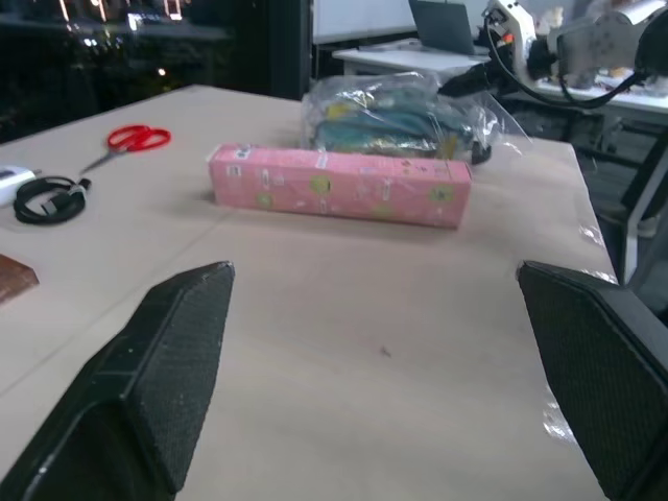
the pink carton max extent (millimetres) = 252
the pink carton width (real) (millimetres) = 61
